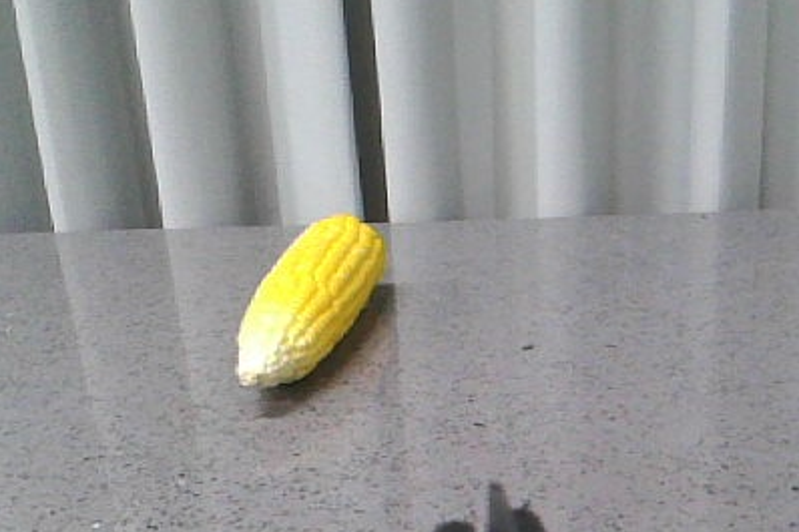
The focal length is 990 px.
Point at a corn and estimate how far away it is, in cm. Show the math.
Pixel: (308, 300)
Endpoints: (266, 278), (346, 332)
Size in the image = √((346 − 266)² + (332 − 278)²) = 97 px
True size ≈ 4.6 cm
Depth = focal length × true size / size in the image = 990 × 4.6 / 97 = 46.9 cm
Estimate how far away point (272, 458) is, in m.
0.384
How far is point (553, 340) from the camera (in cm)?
49.5
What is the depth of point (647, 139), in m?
0.729
